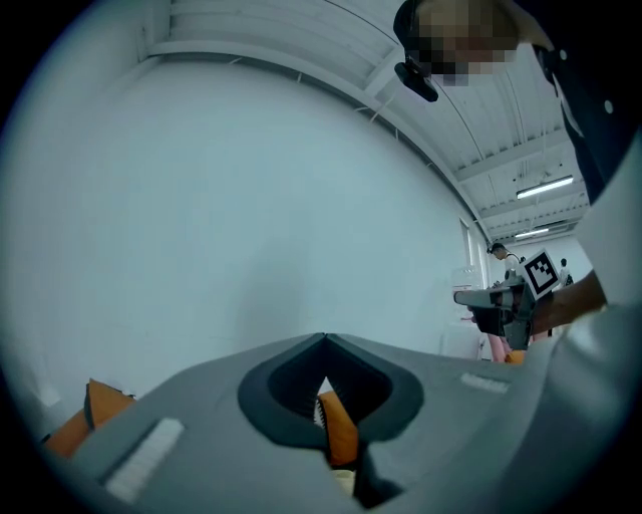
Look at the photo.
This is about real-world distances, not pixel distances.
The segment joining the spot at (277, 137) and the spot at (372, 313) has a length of 1.036 meters.
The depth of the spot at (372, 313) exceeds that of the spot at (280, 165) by 0.112 meters.
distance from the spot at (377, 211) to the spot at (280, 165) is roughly 0.610 meters
